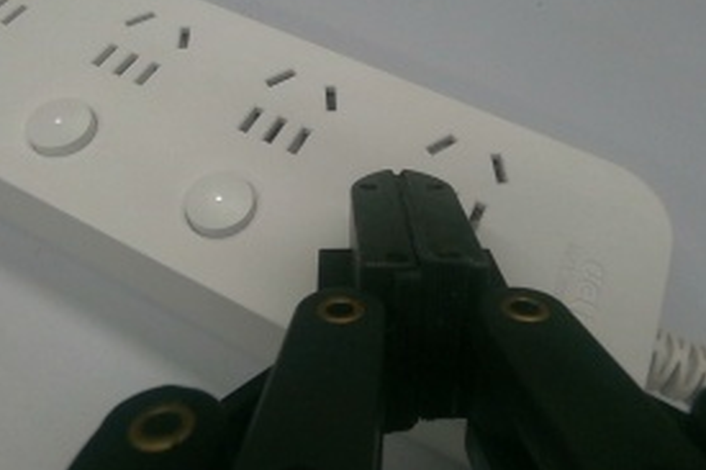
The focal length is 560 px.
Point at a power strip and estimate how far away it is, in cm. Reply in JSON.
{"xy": [150, 127], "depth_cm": 12.4}
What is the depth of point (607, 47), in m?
0.19
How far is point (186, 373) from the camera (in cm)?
12.7
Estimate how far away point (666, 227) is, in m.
0.12
